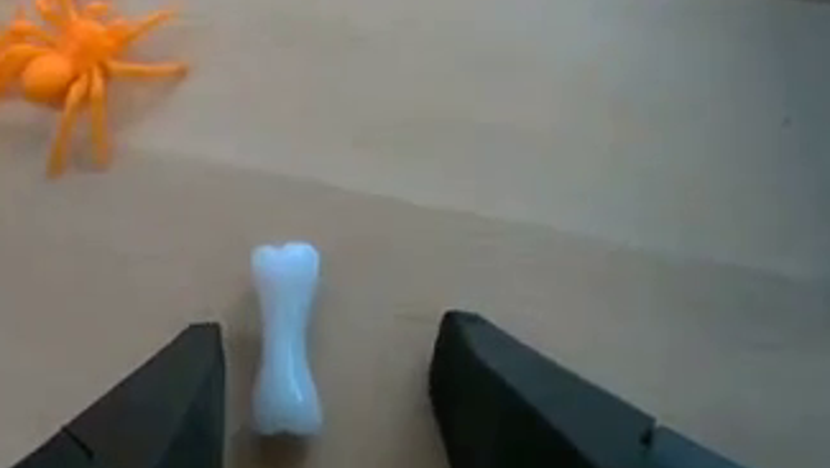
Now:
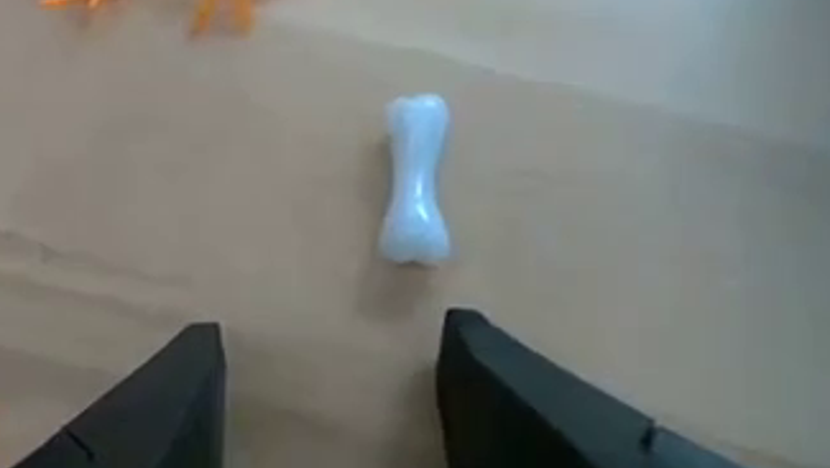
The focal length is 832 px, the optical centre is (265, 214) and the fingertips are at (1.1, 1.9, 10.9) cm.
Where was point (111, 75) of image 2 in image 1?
out of view
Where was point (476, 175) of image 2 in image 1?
[355, 317]
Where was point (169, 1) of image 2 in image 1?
[25, 134]
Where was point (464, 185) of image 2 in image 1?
[341, 330]
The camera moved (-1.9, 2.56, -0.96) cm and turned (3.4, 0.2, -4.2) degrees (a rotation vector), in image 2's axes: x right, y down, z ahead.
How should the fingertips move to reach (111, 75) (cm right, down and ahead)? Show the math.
In image 1: out of view, so can't triangulate
Estimated depth ≈ 12.2 cm
Right of the camera = (x - centre x) · depth / focal length = (111 - 265) · 12.2 / 832 = -2.3 cm
Down from the camera = (y - centre y) · depth / focal length = (75 - 214) · 12.2 / 832 = -2.0 cm
Offset = (right, down, depth) - fingertips = (-2.3, -2.0, 12.2) - (1.1, 1.9, 10.9) = (-3.4, -3.9, 1.3) cm
If I closed now, would that point be between the fingertips? no
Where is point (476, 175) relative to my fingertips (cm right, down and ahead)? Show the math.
In image 1: (355, 317)
Lens distortion: small
Corrected for the turn = (355, 317) rotated by (-3.4, -0.2, 4.2) degrees = (343, 374)
Disparity in y = 374 - 175 = 199 px
Pixels from centre = 374 - 214 = 160 px
Depth = (focal length · move down - pixels from centre · move ahead) / disparity = (832 · 2.56 - 160 · (-0.96)) / 199 = (2129.92 - (-153.6)) / 199 = 2283.52 / 199 = 11.5 cm
Right of the camera = (x - centre x) · depth / focal length = (476 - 265) · 11.5 / 832 = 2.9 cm
Down from the camera = (y - centre y) · depth / focal length = (175 - 214) · 11.5 / 832 = -0.5 cm
Offset = (right, down, depth) - fingertips = (2.9, -0.5, 11.5) - (1.1, 1.9, 10.9) = (1.8, -2.4, 0.6) cm
If I closed now, would that point be between the fingertips? no
